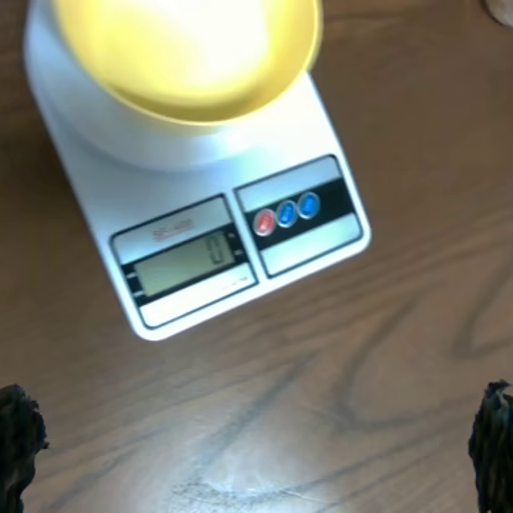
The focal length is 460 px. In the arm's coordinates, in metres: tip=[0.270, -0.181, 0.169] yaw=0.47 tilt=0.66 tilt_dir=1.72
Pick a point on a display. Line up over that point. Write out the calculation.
Display: at (201, 255)
Spot straight below the gripper: (183, 365)
Offset right in the picture ≈ 0.006 m
Offset up in the picture ≈ 0.061 m
Picture right, in the arm's axes = (cos(yaw), sin(yaw)) = (cos(0.47), sin(0.47)) = (0.892, 0.453)
Picture up, in the arm's axes = (-sin(yaw), cos(yaw)) = (-0.453, 0.892)
Move = offset right × picture right + offset up × picture up = 0.006 × (0.892, 0.453) + 0.061 × (-0.453, 0.892) = (-0.022, 0.057) m
Target = tip + move = (0.270, -0.181) + (-0.022, 0.057) = (0.248, -0.124) m
Distance to move = √((-0.022)² + 0.057²) = 0.061 m
Lined up to begin with (within 0.02 m)? 0.061 ≥ 0.02, so no
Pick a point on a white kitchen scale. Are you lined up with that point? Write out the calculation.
White kitchen scale: at (223, 208)
Spot straight below the gripper: (183, 365)
Offset right in the picture ≈ 0.016 m
Offset up in the picture ≈ 0.087 m
Picture right, in the arm's axes = (cos(yaw), sin(yaw)) = (cos(0.47), sin(0.47)) = (0.892, 0.453)
Picture up, in the arm's axes = (-sin(yaw), cos(yaw)) = (-0.453, 0.892)
Move = offset right × picture right + offset up × picture up = 0.016 × (0.892, 0.453) + 0.087 × (-0.453, 0.892) = (-0.025, 0.085) m
Target = tip + move = (0.270, -0.181) + (-0.025, 0.085) = (0.245, -0.096) m
Distance to move = √((-0.025)² + 0.085²) = 0.089 m
Lined up (within 0.02 m)? 0.089 ≥ 0.02, so no
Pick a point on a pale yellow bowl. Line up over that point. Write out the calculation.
Pale yellow bowl: at (194, 59)
Spot straight below the gripper: (183, 365)
Offset right in the picture ≈ -0.005 m, after correcting for the viewing angle (in raw pixels, the point is right of the landing spot)
Offset up in the picture ≈ 0.160 m
Picture right, in the arm's axes = (cos(yaw), sin(yaw)) = (cos(0.47), sin(0.47)) = (0.892, 0.453)
Picture up, in the arm's axes = (-sin(yaw), cos(yaw)) = (-0.453, 0.892)
Move = offset right × picture right + offset up × picture up = -0.005 × (0.892, 0.453) + 0.160 × (-0.453, 0.892) = (-0.077, 0.140) m
Target = tip + move = (0.270, -0.181) + (-0.077, 0.140) = (0.193, -0.041) m
Distance to move = √((-0.077)² + 0.140²) = 0.160 m
Lined up to begin with (within 0.02 m)? 0.160 ≥ 0.02, so no
